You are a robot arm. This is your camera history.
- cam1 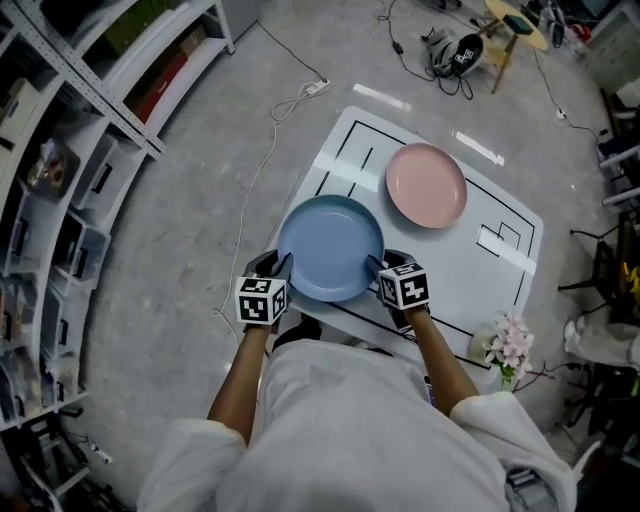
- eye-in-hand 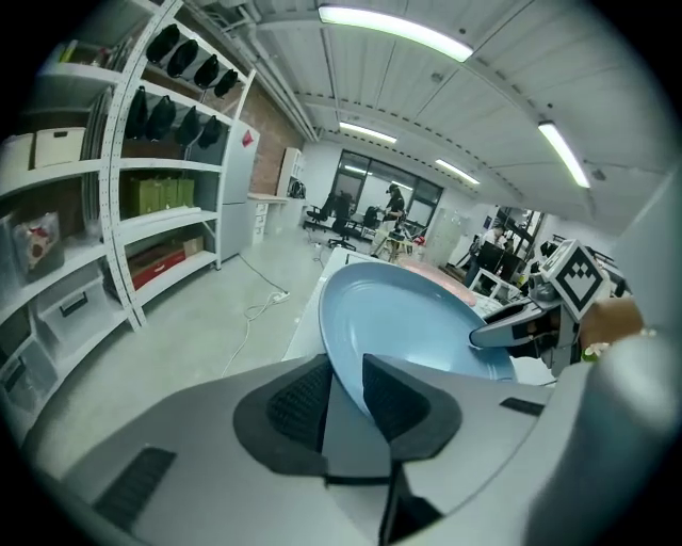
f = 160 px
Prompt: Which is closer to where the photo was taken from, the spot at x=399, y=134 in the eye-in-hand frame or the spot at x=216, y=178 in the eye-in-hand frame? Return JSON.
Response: {"value": "spot at x=216, y=178 in the eye-in-hand frame"}

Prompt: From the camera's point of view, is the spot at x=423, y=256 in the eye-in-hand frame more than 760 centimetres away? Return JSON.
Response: {"value": false}

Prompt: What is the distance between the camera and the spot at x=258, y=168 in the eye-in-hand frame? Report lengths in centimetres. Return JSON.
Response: {"value_cm": 254}

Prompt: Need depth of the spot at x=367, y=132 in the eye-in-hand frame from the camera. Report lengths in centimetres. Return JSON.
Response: {"value_cm": 264}

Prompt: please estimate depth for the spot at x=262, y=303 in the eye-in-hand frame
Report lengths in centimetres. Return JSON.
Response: {"value_cm": 133}

